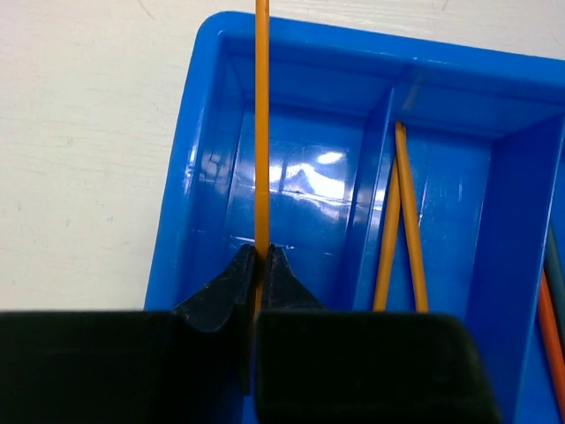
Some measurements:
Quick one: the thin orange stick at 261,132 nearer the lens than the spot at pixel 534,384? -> Yes.
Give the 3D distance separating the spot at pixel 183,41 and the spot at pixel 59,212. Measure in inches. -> Straight line: 5.6 in.
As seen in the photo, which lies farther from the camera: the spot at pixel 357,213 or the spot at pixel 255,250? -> The spot at pixel 357,213, it's more distant.
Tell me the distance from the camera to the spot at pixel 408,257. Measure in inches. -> Close to 8.6 in.
